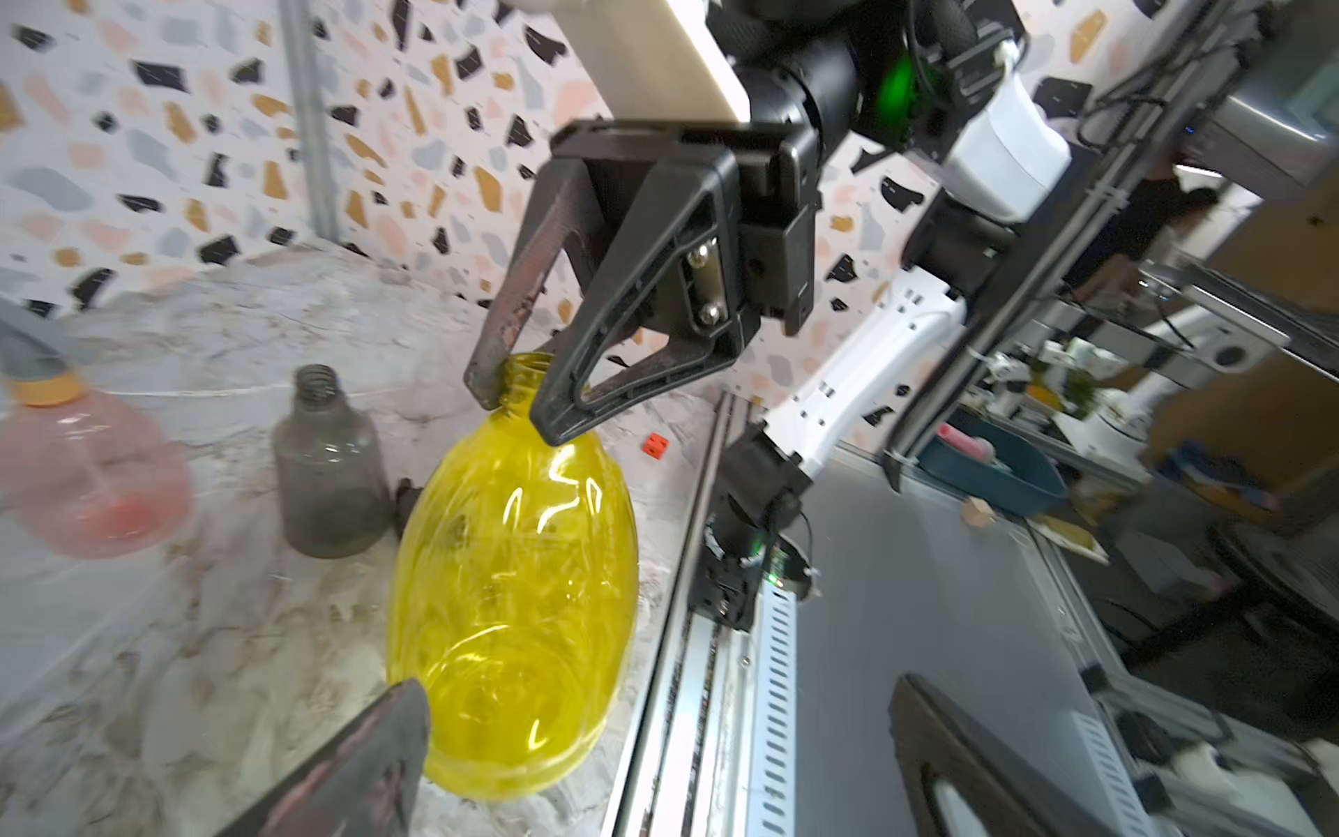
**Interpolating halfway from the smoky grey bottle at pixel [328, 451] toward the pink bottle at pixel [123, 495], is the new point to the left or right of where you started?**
Left

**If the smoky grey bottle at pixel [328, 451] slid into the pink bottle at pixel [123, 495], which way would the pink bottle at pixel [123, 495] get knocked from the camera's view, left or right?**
Left

